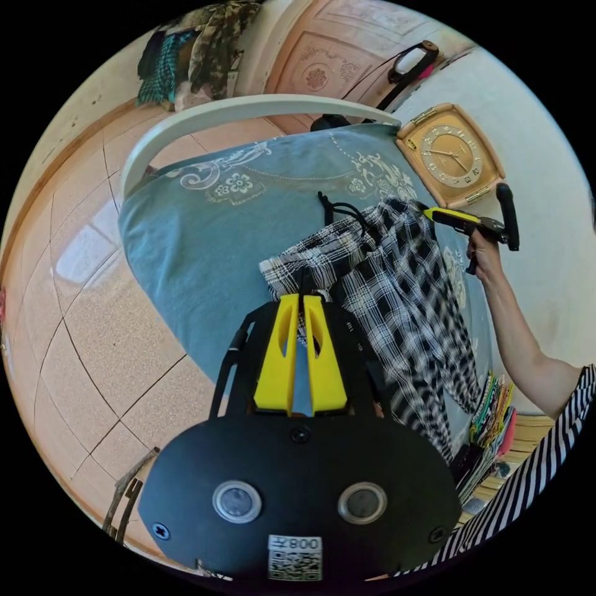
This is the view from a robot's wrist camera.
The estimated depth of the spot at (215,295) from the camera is 0.22 m.
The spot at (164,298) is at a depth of 0.19 m.
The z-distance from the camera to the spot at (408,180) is 0.47 m.
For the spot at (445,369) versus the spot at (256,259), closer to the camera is the spot at (256,259).
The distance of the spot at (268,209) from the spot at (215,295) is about 0.16 m.
